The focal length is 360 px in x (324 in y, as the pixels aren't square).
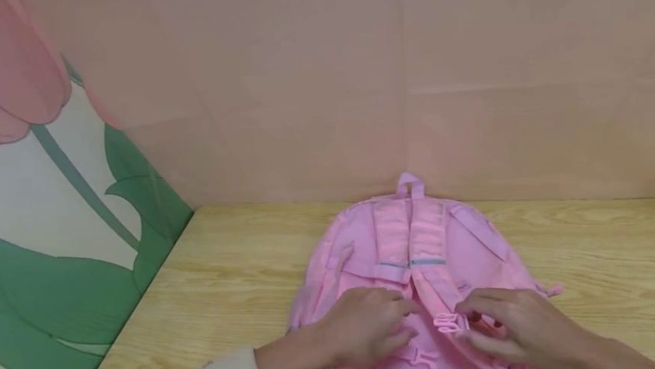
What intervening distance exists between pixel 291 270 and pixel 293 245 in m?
0.062

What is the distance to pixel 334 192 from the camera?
75.8cm

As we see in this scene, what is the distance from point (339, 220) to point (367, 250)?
9.8 centimetres

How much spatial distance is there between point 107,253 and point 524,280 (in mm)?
1789

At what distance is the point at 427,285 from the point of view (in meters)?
0.509

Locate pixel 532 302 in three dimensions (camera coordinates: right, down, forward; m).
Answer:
(0.213, 0.136, 0.368)

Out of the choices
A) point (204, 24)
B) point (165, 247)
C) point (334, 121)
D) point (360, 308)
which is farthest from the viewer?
point (165, 247)

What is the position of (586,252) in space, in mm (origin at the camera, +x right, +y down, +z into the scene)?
(424, 125, 583)

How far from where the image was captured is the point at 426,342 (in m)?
0.468

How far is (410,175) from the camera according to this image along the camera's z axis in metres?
0.670

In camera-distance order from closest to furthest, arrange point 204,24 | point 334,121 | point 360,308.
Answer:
point 360,308 < point 204,24 < point 334,121

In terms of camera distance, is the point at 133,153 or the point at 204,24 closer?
the point at 204,24

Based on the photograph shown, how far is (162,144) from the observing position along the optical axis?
690 mm

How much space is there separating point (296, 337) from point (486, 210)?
49.9 cm

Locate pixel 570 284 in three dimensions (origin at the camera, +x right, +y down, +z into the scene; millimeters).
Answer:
(371, 170, 543)

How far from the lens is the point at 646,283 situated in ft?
1.737

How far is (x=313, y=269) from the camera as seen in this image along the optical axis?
0.603m

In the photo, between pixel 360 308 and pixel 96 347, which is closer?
pixel 360 308

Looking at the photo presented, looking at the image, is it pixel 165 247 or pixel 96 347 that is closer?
pixel 96 347

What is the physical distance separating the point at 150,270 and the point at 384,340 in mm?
512

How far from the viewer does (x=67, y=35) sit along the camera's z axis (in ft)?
1.738

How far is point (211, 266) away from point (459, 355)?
0.463 meters

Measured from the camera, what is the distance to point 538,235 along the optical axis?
634mm
